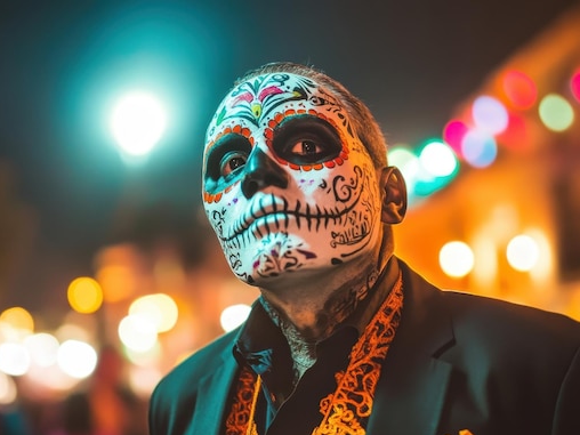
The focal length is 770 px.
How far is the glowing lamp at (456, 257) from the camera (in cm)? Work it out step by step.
Edges: (456, 240), (456, 278)
Real size ≈ 30.0 cm
Size in the image = 278 − 240 = 38 px
Depth = focal length × real size ÷ size in the image = 770 × 30.0 ÷ 38 = 607.9 cm
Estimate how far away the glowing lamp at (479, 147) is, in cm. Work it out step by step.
Edges: (477, 128), (477, 167)
Real size ≈ 31.6 cm
Size in the image = 167 − 128 = 39 px
Depth = focal length × real size ÷ size in the image = 770 × 31.6 ÷ 39 = 623.9 cm
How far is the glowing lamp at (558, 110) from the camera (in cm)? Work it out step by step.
Edges: (555, 94), (555, 131)
Real size ≈ 31.3 cm
Size in the image = 131 − 94 = 37 px
Depth = focal length × real size ÷ size in the image = 770 × 31.3 ÷ 37 = 651.4 cm
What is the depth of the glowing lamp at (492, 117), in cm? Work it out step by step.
Edges: (490, 96), (490, 133)
Real size ≈ 27.5 cm
Size in the image = 133 − 96 = 37 px
Depth = focal length × real size ÷ size in the image = 770 × 27.5 ÷ 37 = 572.3 cm
